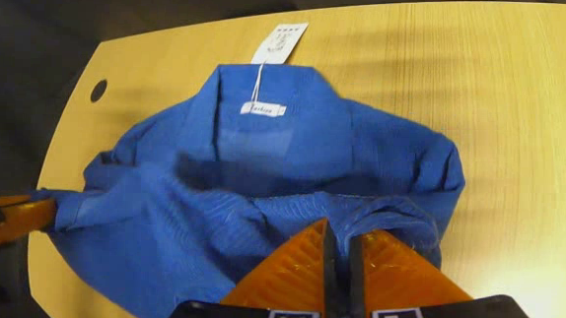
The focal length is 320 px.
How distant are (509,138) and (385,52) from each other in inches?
6.60

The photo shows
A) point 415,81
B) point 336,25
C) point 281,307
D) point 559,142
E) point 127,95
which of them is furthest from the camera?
point 127,95

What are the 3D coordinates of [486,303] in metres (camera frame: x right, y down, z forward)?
(0.052, 0.049, 0.065)

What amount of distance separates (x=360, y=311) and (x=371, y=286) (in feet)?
0.050

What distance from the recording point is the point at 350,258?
11.3 cm

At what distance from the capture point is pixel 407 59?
0.954 feet

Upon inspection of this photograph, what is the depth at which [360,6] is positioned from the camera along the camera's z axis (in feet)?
1.119

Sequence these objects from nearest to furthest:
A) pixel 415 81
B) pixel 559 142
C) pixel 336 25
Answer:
pixel 559 142, pixel 415 81, pixel 336 25

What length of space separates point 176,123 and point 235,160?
4.68 inches

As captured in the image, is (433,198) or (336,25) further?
(336,25)

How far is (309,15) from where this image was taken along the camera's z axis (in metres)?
0.373

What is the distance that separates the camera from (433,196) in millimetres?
221

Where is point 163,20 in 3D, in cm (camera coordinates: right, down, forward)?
(-21.8, -25.7, 46.8)

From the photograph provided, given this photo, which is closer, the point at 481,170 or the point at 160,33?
the point at 481,170

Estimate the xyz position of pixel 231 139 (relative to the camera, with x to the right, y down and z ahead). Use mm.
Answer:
(-58, -23, 346)

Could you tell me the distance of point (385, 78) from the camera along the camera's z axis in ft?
0.975

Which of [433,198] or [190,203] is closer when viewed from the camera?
[433,198]

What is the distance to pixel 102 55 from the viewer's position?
0.605 metres

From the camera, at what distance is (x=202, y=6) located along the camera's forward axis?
408mm

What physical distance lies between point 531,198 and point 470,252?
0.236ft

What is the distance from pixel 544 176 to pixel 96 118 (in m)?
0.665

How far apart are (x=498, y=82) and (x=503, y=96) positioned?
1.9cm

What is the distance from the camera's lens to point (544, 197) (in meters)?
0.192
